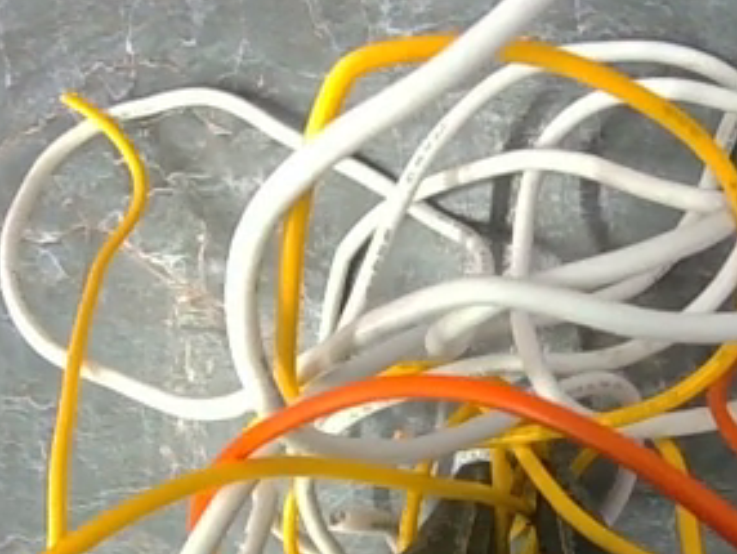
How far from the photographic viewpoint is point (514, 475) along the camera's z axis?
13.4cm

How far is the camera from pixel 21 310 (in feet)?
0.637

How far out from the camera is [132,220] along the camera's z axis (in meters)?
0.181

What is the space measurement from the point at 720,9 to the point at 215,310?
0.095m

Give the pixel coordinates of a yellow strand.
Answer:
[521, 477]

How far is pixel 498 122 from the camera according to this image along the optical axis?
146mm

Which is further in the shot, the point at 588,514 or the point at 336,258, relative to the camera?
the point at 336,258

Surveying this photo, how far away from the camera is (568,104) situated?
0.459 feet

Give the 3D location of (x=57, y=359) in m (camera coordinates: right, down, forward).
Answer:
(-0.055, 0.015, 0.192)

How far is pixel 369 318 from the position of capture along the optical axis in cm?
15.1

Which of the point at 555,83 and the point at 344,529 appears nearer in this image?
the point at 555,83

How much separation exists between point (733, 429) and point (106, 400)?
0.377 feet

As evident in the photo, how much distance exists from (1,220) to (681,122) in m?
0.130

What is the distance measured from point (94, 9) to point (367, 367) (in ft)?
0.263

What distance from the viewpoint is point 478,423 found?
13.6cm

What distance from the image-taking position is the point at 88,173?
0.610 ft

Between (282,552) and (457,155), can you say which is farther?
(282,552)

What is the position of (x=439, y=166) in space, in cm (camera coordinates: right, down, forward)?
(1.1, -1.6, 15.1)
